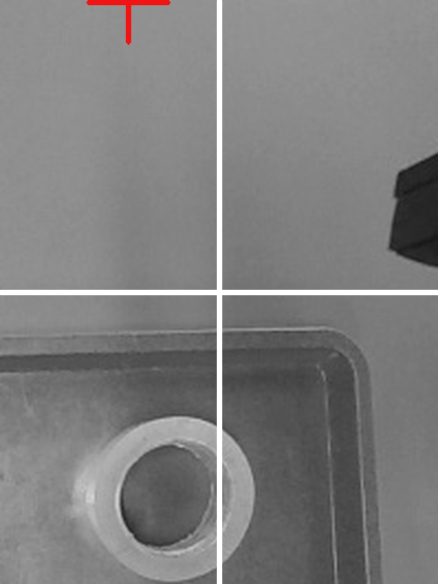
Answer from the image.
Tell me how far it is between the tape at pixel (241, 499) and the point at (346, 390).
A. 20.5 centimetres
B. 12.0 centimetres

B. 12.0 centimetres

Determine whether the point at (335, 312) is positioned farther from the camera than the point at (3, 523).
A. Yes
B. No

A. Yes

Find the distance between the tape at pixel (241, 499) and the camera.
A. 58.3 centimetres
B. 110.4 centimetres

A. 58.3 centimetres

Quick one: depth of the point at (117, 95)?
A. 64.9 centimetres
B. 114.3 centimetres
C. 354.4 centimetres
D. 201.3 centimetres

A. 64.9 centimetres

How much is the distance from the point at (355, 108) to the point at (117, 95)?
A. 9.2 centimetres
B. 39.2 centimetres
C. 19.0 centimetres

C. 19.0 centimetres

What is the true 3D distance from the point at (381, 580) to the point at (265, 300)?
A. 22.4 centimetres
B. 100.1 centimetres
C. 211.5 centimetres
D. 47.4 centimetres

A. 22.4 centimetres

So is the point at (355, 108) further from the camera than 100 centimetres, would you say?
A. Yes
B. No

B. No

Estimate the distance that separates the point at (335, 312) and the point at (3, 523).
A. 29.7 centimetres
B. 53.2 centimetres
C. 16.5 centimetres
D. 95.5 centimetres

A. 29.7 centimetres

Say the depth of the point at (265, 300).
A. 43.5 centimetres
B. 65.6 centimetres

B. 65.6 centimetres

